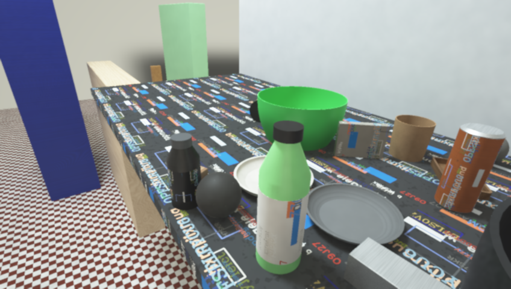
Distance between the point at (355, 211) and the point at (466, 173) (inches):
7 inches
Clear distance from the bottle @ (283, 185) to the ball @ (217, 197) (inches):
2 inches
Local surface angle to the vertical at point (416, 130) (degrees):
1 deg
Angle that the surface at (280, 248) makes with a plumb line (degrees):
0 deg
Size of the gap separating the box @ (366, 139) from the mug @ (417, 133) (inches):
1 inch
